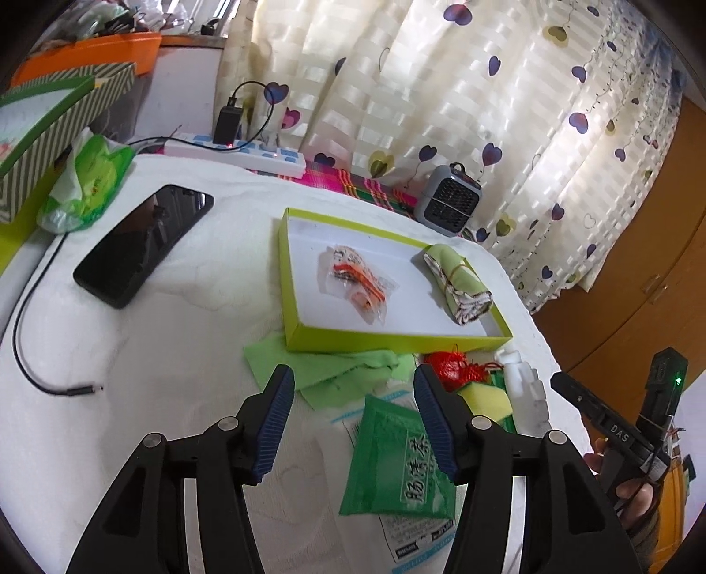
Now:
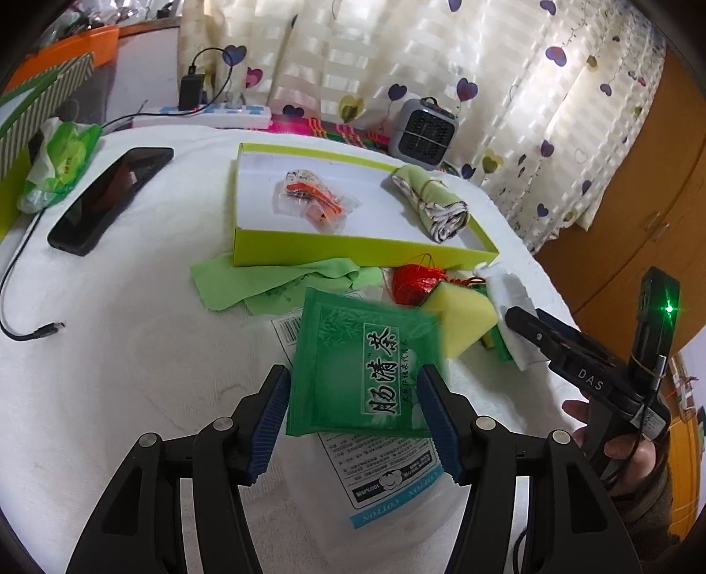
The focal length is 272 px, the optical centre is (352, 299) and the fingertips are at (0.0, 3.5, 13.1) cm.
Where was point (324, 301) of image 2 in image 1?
[378, 407]
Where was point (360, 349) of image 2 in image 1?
[403, 451]
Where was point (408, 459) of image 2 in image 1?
[437, 525]
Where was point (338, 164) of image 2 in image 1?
[375, 239]
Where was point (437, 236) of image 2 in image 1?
[461, 320]
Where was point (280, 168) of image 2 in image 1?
[322, 236]
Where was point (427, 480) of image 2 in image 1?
[448, 538]
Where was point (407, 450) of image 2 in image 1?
[437, 520]
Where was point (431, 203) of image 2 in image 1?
[461, 291]
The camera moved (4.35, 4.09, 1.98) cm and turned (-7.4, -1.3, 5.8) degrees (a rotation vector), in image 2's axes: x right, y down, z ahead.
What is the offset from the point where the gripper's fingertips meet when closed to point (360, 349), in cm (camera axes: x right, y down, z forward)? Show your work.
Same point in image 1: (403, 451)
Lens distortion: too large to triangulate
Estimated depth ≈ 12.5 cm
Right of the camera = (x - centre x) · depth / focal length = (360 - 352) · 12.5 / 272 = 0.4 cm
Down from the camera = (y - centre y) · depth / focal length = (349 - 299) · 12.5 / 272 = 2.3 cm
From the fingertips = (right, down, depth) - fingertips = (0.4, 2.3, 12.5) - (0.0, 3.5, 13.1) = (0.4, -1.2, -0.6) cm
Between the fingers? maybe
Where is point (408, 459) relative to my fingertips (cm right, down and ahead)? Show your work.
Same point in image 1: (437, 525)
Lens distortion: too large to triangulate
Estimated depth ≈ 12.3 cm
Right of the camera ≈ 2.9 cm
Down from the camera ≈ 8.4 cm
From the fingertips = (right, down, depth) - fingertips = (2.9, 8.4, 12.3) - (0.0, 3.5, 13.1) = (2.9, 4.9, -0.8) cm
Between the fingers? no
